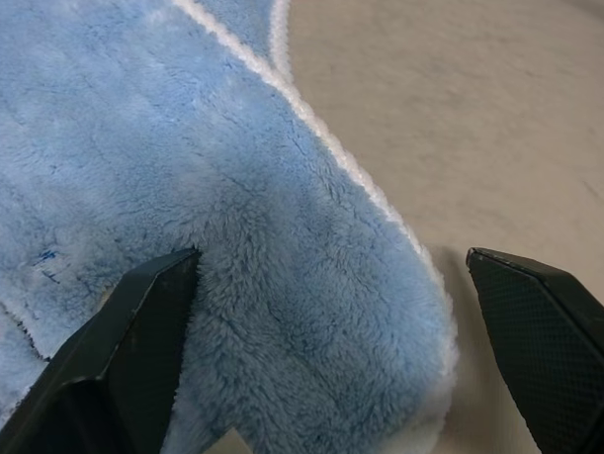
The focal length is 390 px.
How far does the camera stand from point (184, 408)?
0.268ft

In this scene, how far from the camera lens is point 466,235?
0.364 feet

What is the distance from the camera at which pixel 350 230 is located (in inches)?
4.06

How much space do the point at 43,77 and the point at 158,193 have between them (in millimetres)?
52

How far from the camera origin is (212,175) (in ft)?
0.34

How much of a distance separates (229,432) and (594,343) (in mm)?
69

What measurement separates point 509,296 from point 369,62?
111mm

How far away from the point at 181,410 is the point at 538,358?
0.238 ft

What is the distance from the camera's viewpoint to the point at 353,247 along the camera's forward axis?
0.10 m

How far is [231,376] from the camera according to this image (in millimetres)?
86

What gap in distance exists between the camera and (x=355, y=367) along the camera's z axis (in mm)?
87

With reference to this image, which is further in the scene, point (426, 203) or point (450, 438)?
point (426, 203)

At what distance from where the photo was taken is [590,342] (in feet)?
0.20

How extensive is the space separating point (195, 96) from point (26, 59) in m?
0.05

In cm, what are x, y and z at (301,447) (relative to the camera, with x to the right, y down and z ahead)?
(0.0, 4.6, 8.1)

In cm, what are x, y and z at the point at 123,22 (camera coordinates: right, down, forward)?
(-5.6, -6.4, 12.1)

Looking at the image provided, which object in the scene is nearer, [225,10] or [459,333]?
[459,333]

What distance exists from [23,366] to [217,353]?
41mm

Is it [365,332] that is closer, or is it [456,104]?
[365,332]

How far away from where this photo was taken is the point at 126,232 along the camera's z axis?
96mm

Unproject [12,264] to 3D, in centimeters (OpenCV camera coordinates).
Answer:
(-6.8, 0.9, 9.0)
